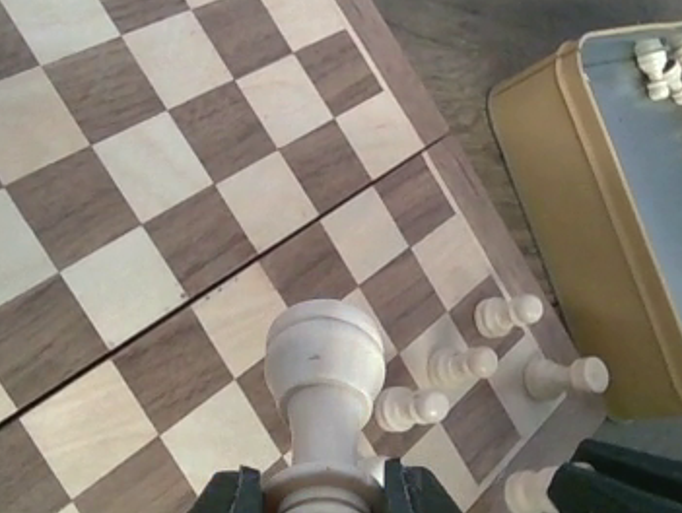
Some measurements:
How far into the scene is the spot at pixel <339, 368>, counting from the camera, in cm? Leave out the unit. 11.0
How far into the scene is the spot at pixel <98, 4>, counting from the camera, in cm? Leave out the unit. 25.2
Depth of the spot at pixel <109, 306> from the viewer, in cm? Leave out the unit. 23.0
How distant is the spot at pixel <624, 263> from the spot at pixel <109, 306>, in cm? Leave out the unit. 22.7
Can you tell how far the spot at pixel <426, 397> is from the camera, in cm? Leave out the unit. 25.7
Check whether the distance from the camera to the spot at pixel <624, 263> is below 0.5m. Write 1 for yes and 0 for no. 1
